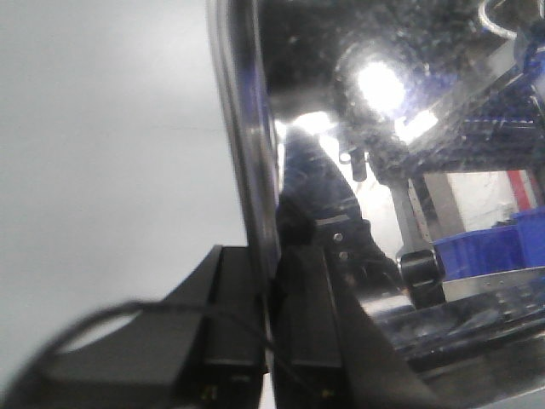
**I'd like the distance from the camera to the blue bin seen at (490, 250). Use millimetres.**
It's 244 mm away.

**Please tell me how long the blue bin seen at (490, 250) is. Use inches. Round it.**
Approximately 2 in.

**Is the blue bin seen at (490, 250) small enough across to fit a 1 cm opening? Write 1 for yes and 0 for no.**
0

